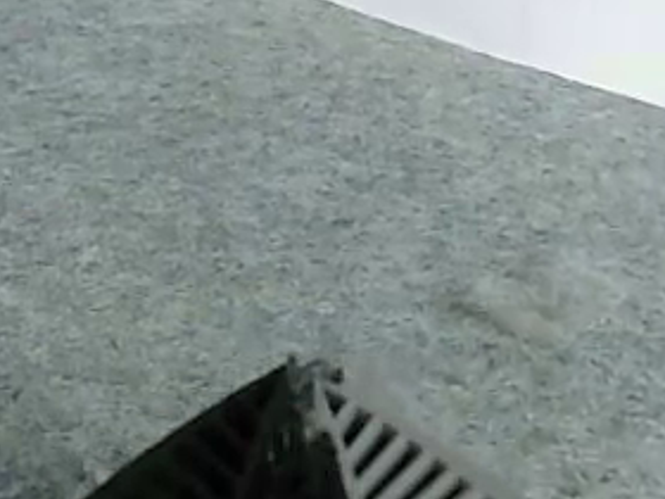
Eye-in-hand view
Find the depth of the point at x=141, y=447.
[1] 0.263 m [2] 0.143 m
1
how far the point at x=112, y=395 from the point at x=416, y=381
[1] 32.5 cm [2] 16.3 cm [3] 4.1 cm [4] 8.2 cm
4
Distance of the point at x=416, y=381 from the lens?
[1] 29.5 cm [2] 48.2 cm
1
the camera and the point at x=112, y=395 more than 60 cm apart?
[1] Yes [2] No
2
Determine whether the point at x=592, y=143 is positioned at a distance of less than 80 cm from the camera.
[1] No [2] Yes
2
